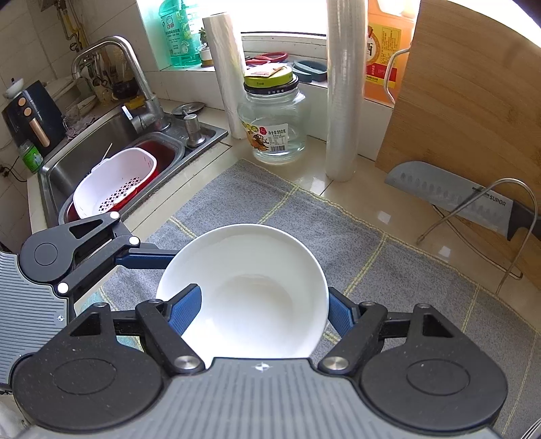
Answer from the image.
distance from camera to the bowl near (250, 294)? About 0.146m.
0.45m: is the sink near (95, 159) farther than that from the camera? Yes.
Would you say the point at (470, 264) lies more than 0.2m from where the camera is? Yes.
The white strainer basket near (115, 186) — depth? About 0.525m.
For this image, determine the depth of the point at (154, 146). About 0.525m.
I want the depth gap: how far behind the point at (179, 347) is the point at (376, 175)? About 0.302m.
Estimate depth: the point at (117, 68). About 0.665m.
